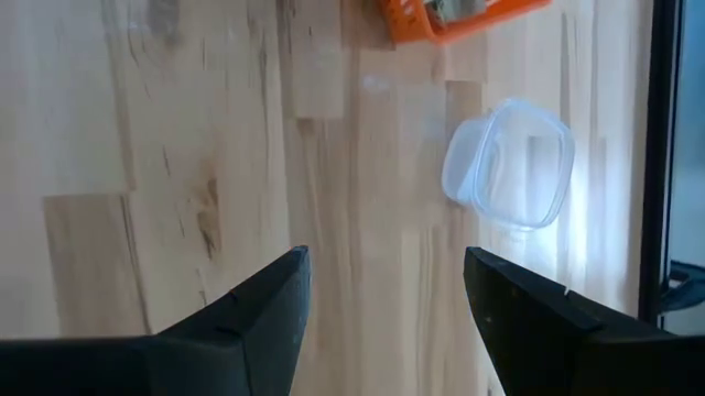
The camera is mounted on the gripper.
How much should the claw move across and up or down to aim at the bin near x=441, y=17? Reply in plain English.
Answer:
Slide 5.2 cm right and 8.9 cm up.
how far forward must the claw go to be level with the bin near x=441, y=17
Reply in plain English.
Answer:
19.3 cm more.
